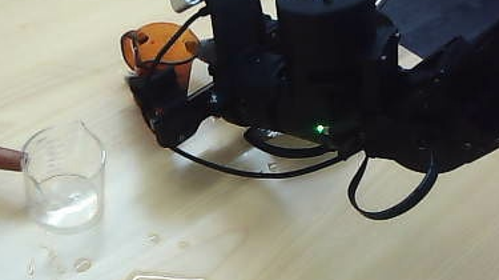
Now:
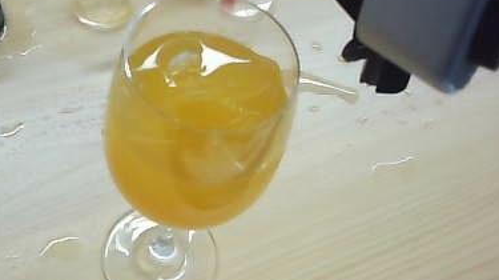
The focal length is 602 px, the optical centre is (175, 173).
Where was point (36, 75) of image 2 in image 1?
out of view
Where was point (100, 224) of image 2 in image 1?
out of view
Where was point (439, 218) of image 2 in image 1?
out of view
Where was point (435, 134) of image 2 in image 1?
out of view
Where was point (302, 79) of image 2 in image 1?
[145, 279]
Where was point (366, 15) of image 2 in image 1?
moved
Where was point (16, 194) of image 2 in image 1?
out of view
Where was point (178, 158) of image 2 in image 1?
out of view
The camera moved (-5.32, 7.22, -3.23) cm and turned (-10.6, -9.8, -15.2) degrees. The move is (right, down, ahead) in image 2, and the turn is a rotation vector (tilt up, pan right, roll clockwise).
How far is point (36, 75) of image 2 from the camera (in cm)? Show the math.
Match in image 1: out of view, so can't triangulate
Estimated depth ≈ 44.4 cm
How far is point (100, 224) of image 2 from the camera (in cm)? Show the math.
Match in image 1: out of view, so can't triangulate
Estimated depth ≈ 39.3 cm
